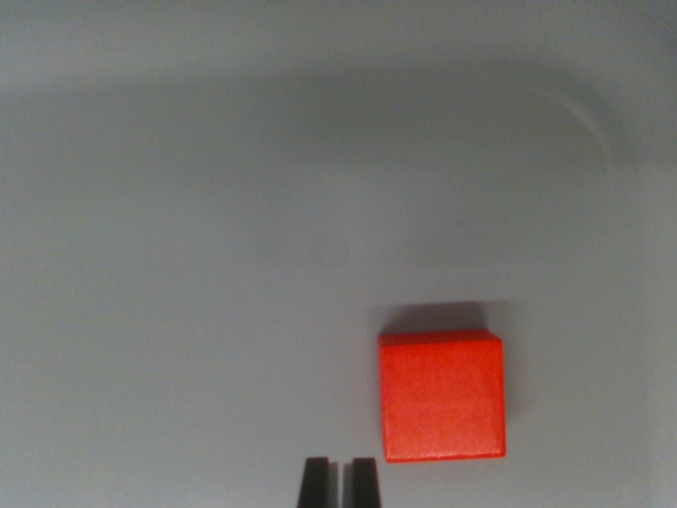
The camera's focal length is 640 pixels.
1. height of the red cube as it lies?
2.2cm
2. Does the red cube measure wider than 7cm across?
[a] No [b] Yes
a
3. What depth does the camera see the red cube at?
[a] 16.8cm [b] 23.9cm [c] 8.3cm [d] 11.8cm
b
